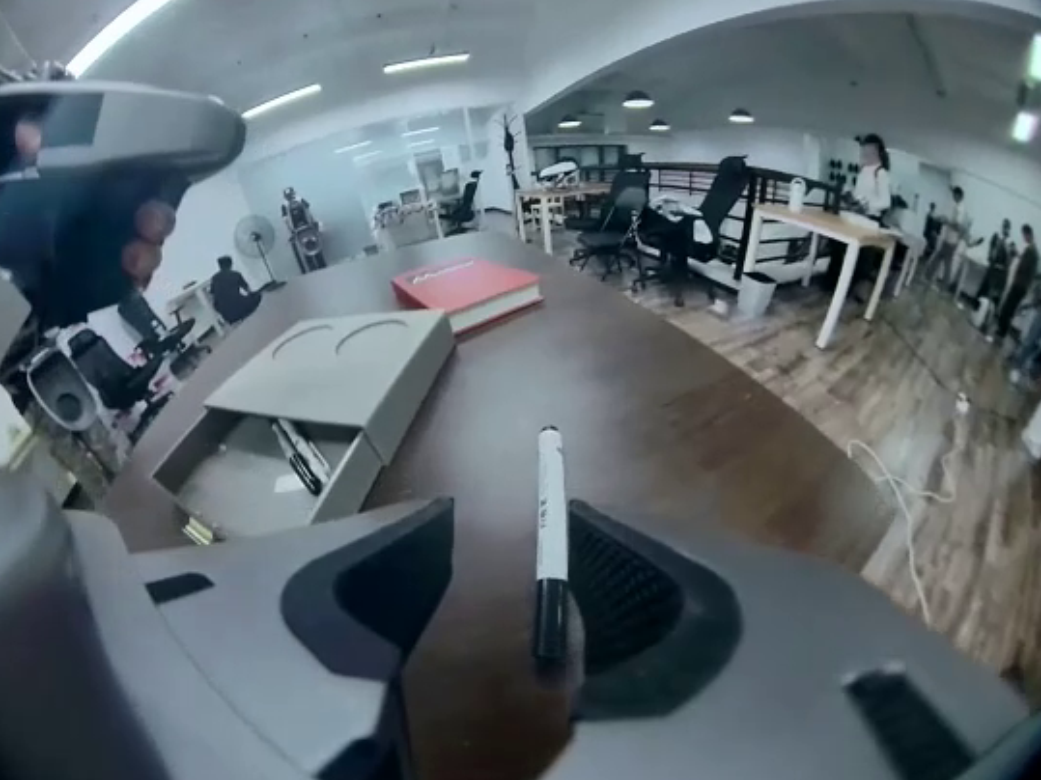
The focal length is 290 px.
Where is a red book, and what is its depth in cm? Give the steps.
Position in the image: (476, 292)
Opposite edges: (418, 304), (538, 280)
Size in pixels = √((538 − 418)² + (304 − 280)²) = 122 px
Actual size ≈ 17.1 cm
Depth = focal length × actual size / size in pixels = 290 × 17.1 / 122 = 40.6 cm
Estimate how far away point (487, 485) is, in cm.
19.2
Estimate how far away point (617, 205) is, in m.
2.135
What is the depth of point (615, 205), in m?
2.154
